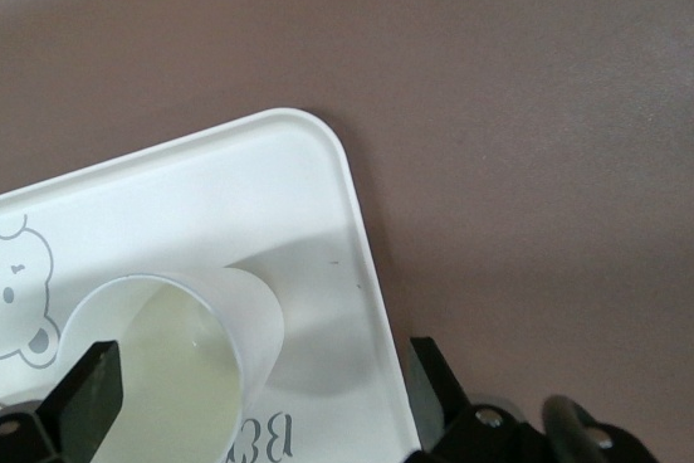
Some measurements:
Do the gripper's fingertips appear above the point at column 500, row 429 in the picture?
yes
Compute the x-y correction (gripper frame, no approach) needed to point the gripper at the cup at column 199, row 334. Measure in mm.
37 mm to the left / 33 mm down
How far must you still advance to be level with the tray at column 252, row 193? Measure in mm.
~91 mm
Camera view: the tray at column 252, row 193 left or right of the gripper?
left
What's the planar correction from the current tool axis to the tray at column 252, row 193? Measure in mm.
11 mm to the left / 37 mm up
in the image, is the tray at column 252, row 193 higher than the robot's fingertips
yes
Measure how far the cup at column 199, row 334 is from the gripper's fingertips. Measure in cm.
~9.3 cm
